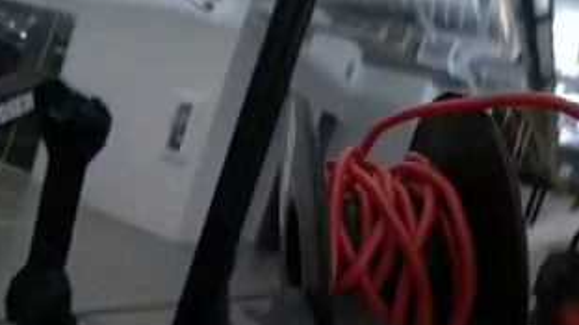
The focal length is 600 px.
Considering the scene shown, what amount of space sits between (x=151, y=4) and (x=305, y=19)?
214.37 inches

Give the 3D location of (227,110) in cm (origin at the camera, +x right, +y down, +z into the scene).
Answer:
(-58.8, -47.3, 566.3)

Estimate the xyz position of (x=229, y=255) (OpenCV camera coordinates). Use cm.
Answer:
(-6.9, 10.6, 67.6)

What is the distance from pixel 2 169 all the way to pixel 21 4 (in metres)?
1.582

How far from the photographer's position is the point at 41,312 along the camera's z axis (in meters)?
0.771

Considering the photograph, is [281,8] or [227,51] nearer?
[281,8]

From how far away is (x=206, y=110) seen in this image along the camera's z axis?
5.694 m

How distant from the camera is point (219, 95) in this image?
18.619 ft

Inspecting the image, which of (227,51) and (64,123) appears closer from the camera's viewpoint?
(64,123)

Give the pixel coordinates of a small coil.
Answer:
(403, 253)

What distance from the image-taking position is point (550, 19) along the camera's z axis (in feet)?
10.753

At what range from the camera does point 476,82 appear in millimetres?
5305

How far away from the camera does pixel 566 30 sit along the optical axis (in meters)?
4.048

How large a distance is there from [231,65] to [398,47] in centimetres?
151.4

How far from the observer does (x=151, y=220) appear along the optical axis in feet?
18.798

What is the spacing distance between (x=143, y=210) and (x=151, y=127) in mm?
805

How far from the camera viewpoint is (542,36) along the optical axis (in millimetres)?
3396
